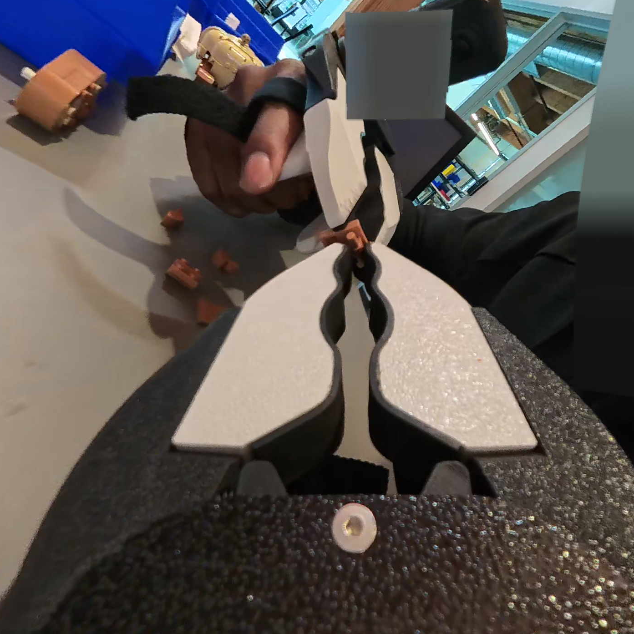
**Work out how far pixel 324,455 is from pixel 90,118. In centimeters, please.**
26.3cm

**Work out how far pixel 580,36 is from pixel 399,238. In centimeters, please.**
356.4cm

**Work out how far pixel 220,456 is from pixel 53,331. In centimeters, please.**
11.5cm

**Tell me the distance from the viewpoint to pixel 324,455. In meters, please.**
0.080m

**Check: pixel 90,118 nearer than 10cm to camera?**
no

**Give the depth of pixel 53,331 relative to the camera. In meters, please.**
0.148m

